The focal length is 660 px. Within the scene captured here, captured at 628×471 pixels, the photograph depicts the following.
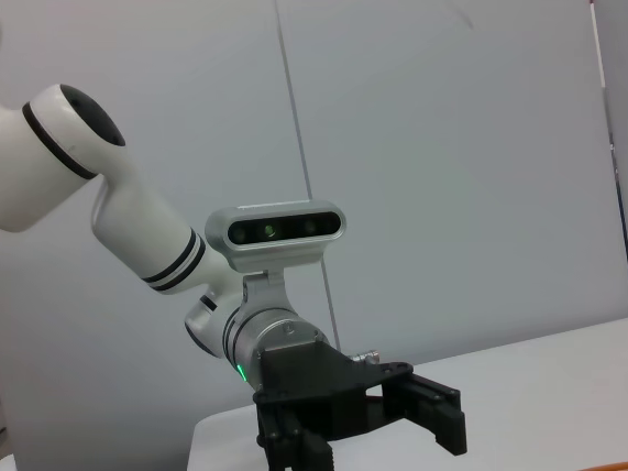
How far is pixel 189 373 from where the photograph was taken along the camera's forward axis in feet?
2.727

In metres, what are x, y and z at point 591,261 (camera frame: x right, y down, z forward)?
(0.376, 0.035, 0.899)

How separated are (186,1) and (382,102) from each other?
0.263 metres

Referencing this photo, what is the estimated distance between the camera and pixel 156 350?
2.698 feet

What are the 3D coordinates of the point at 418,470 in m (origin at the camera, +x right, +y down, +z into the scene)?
(0.094, 0.211, 0.602)

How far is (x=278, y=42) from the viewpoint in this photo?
80.8 centimetres

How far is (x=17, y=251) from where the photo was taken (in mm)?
786

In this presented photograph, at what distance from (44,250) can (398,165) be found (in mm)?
438

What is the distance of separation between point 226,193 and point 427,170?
25.9 cm

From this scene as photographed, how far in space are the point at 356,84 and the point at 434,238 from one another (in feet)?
0.731

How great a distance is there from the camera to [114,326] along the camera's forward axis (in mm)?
812

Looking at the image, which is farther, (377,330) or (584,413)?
(377,330)

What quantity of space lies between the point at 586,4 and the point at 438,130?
253 mm

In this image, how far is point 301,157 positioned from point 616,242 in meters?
0.445

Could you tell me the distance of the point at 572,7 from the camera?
853mm

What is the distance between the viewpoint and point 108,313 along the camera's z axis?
0.809 metres

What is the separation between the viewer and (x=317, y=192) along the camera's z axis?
83.7 centimetres

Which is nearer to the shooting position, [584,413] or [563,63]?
[584,413]

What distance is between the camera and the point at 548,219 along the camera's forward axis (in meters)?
0.885

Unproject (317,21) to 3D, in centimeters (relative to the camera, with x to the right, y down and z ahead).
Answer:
(0.4, -26.1, 81.2)
